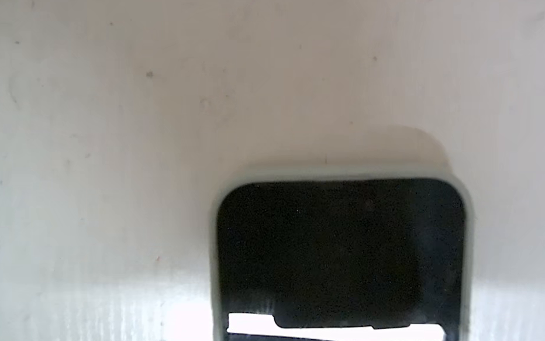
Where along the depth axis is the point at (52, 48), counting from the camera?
11.3 cm
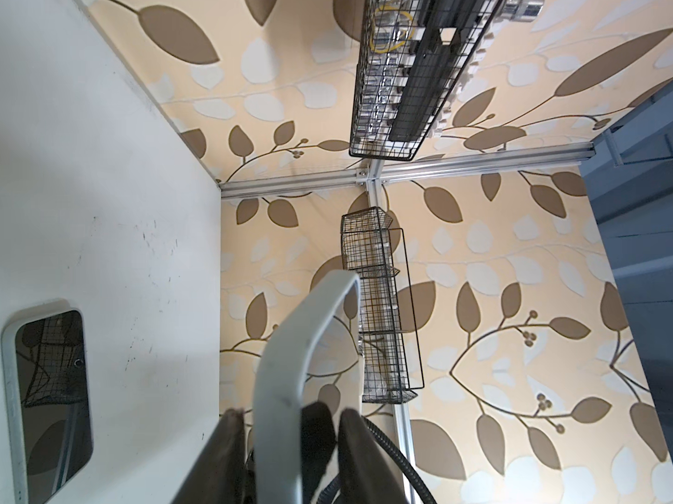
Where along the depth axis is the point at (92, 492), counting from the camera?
29.3 cm
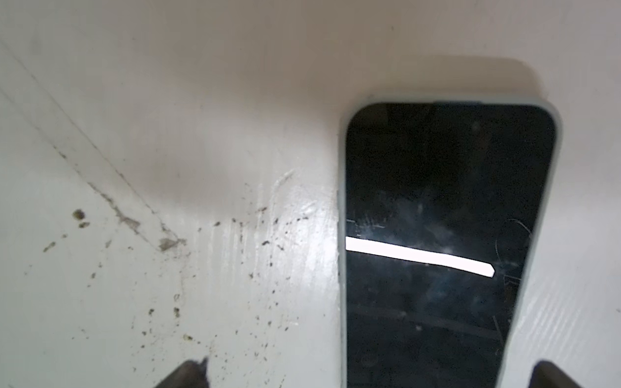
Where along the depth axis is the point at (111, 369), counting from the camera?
16.9 cm
